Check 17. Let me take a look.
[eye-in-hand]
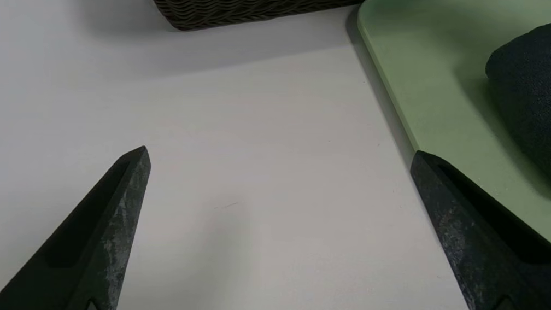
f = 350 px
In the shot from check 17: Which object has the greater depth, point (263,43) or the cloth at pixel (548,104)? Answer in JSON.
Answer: {"answer": "point (263,43)"}
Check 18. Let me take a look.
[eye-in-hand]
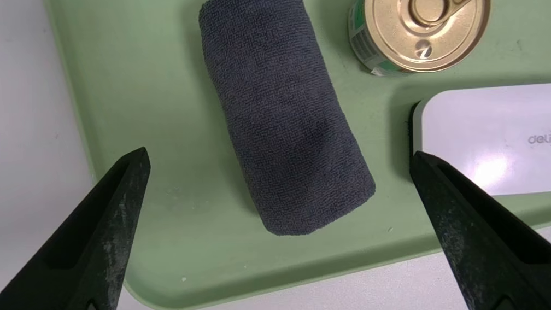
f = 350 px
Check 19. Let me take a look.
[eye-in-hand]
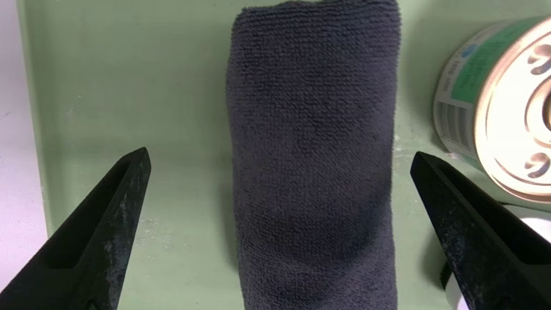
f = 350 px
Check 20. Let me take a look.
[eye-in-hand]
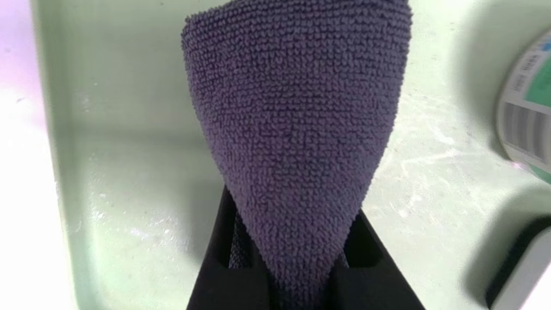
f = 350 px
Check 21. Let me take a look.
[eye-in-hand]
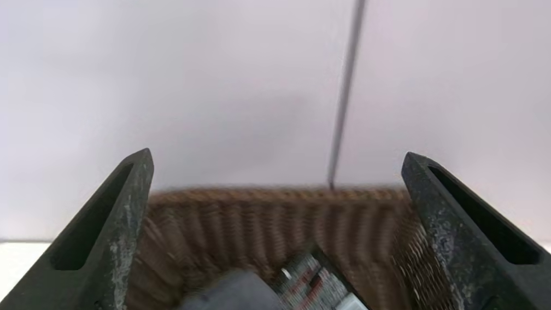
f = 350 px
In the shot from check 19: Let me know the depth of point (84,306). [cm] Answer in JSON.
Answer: {"answer_cm": 6.9}
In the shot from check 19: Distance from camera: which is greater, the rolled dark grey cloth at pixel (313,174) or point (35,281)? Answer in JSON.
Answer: {"answer": "rolled dark grey cloth at pixel (313,174)"}
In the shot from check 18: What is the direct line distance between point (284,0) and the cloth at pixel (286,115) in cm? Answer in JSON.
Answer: {"answer_cm": 5.3}
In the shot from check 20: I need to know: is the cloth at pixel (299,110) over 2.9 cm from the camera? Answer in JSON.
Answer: {"answer": true}
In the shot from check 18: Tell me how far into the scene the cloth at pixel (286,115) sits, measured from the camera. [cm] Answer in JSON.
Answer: {"answer_cm": 16.7}
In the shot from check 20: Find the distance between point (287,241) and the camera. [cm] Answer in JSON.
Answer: {"answer_cm": 7.7}
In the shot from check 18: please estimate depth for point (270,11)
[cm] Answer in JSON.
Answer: {"answer_cm": 16.4}
